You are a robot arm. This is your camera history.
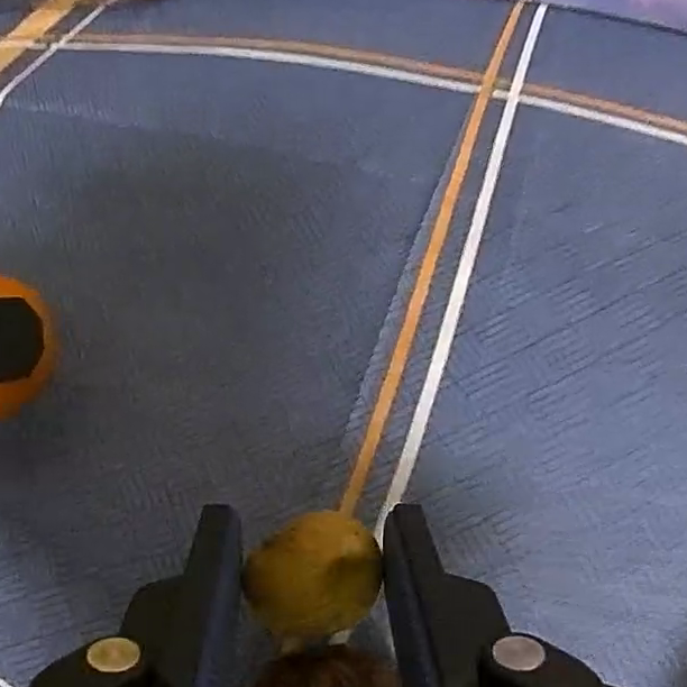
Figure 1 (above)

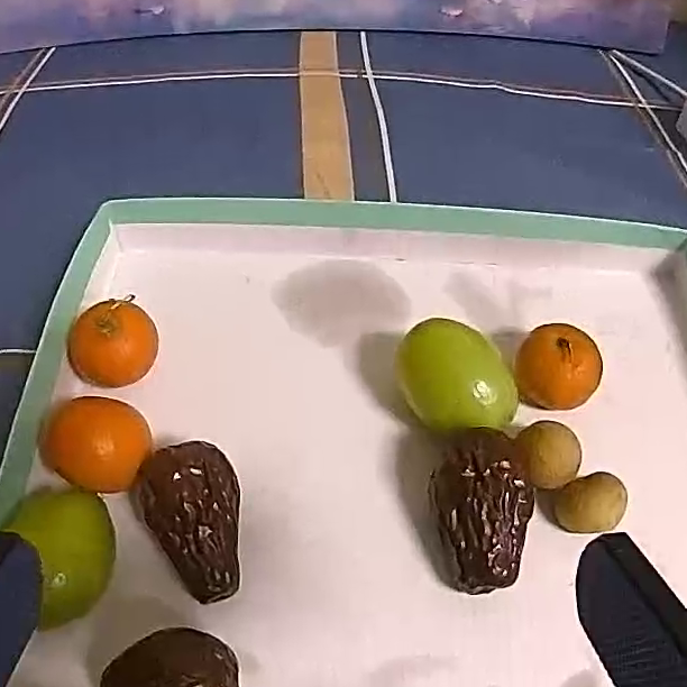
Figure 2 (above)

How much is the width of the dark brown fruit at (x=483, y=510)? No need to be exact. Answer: ~3 cm.
